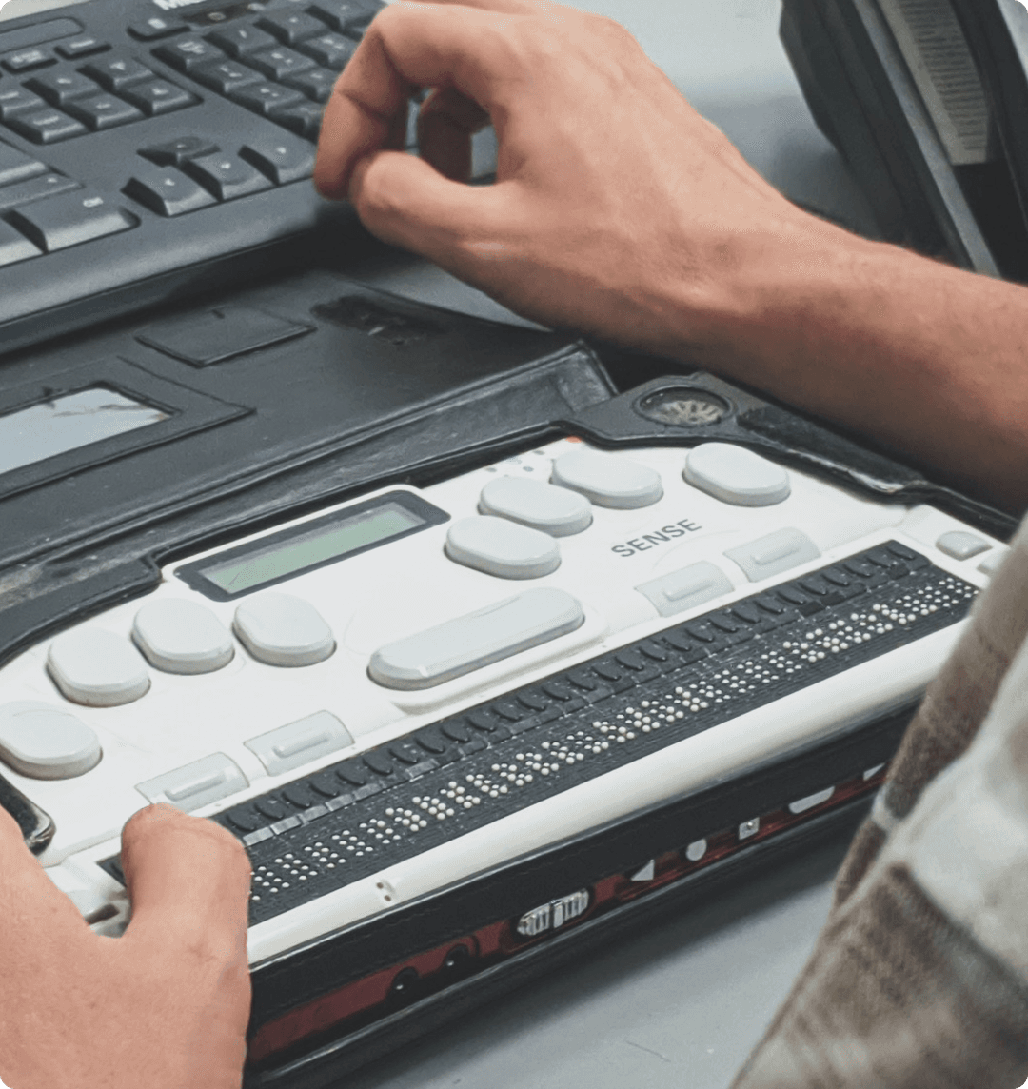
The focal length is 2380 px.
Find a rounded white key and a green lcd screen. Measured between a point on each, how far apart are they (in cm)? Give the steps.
Rounded white key: pixel (502, 548), depth ≈ 55.9 cm
Green lcd screen: pixel (310, 544), depth ≈ 56.7 cm
Difference in the image plane ≈ 4.6 cm
Depth difference = 56.7 - 55.9 = 0.8 cm
Straight-line distance = sqrt(difference in the image plane^2 + depth difference^2) = sqrt(4.6^2 + 0.8^2) = 4.7 cm
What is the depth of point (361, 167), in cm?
70.3
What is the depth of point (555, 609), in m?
0.539
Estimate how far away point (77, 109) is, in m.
0.712
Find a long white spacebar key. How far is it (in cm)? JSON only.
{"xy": [475, 640], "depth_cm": 53.0}
